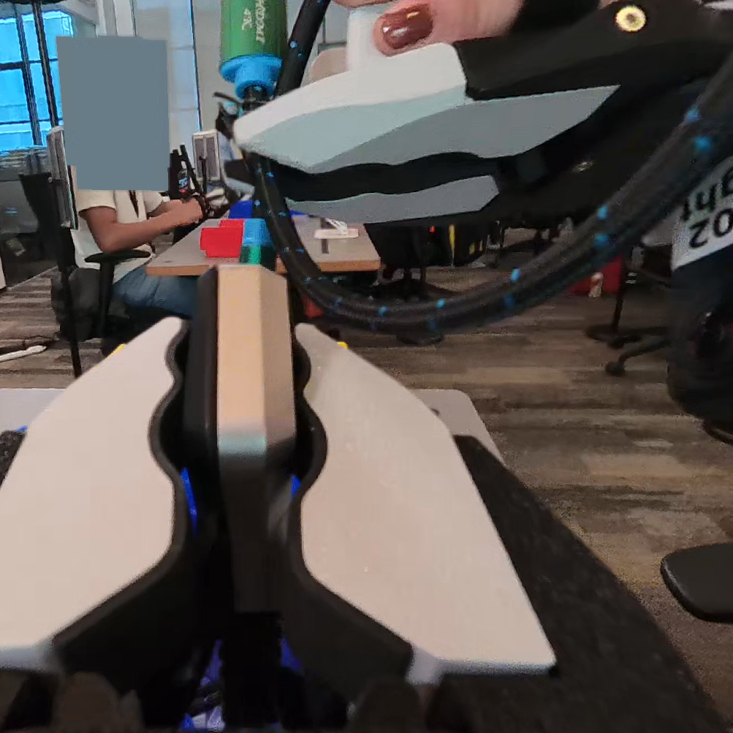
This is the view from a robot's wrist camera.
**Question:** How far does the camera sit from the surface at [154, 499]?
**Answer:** The depth is 7.7 centimeters.

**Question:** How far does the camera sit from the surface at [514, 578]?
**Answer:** The depth is 7.7 centimeters.

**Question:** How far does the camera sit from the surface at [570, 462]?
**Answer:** The depth is 215.8 centimeters.

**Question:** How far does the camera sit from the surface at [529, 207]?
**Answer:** The depth is 21.5 centimeters.

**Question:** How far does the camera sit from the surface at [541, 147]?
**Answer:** The depth is 19.6 centimeters.

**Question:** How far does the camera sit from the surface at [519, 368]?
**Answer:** The depth is 297.2 centimeters.

